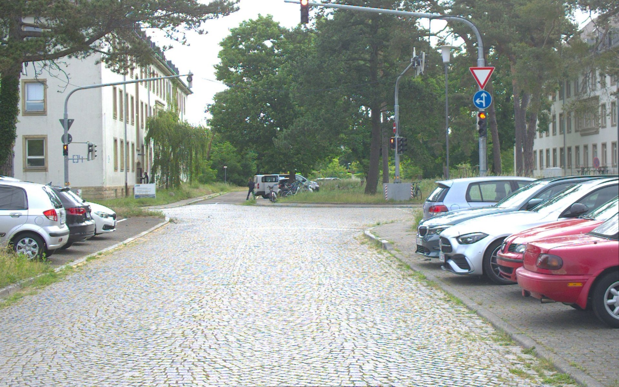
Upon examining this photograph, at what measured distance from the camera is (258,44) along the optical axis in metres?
77.2

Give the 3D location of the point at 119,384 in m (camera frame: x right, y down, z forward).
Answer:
(-1.39, 1.44, 8.17)

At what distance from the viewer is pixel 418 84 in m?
60.8

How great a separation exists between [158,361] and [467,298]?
5889 mm

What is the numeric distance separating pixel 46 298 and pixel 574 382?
8312 millimetres

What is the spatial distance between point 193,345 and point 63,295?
5.59 meters

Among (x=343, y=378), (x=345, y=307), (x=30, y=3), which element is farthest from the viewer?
(x=30, y=3)

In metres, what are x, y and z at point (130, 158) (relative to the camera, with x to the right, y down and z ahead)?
(-12.18, -2.12, 75.91)

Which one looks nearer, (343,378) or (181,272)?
(343,378)

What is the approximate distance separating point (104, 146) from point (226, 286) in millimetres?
45734

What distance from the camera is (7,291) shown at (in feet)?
49.4

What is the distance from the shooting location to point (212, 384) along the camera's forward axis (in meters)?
8.13

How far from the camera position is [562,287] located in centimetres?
1099

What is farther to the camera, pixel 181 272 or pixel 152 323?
pixel 181 272

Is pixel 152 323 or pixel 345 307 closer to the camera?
pixel 152 323

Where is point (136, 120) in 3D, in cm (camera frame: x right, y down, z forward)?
(-1217, -488, 7848)

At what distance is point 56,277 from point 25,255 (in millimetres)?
647

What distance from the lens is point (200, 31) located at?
41.6 m

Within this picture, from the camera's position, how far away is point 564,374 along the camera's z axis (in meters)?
8.91

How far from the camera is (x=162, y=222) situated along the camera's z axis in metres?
37.0

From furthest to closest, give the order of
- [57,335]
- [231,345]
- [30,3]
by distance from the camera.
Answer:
[30,3], [57,335], [231,345]

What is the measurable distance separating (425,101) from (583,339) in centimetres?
5006

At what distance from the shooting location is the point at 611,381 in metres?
8.49
